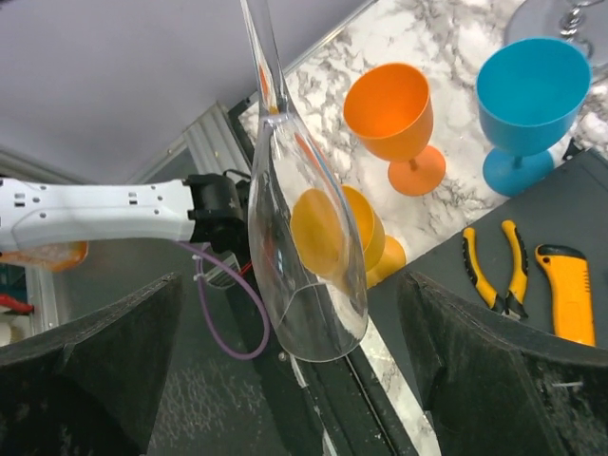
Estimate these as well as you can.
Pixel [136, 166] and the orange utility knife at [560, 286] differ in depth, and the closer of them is the orange utility knife at [560, 286].
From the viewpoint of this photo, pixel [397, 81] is 38 cm away.
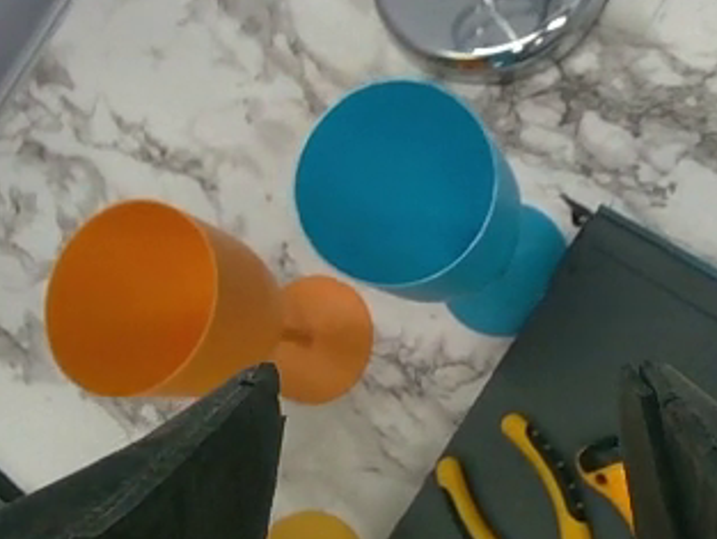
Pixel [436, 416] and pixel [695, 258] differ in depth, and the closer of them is pixel [695, 258].
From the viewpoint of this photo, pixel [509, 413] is 42 cm away.
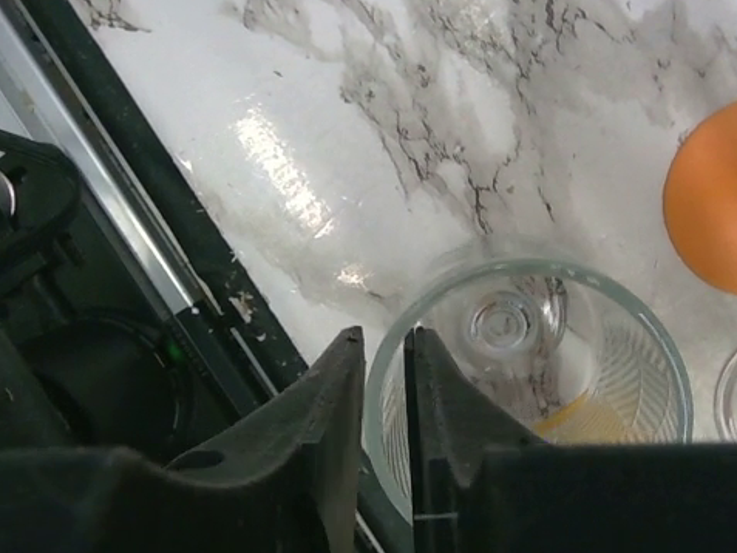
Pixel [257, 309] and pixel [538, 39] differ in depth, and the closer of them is pixel [538, 39].
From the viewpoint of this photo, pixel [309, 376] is 11 cm away.
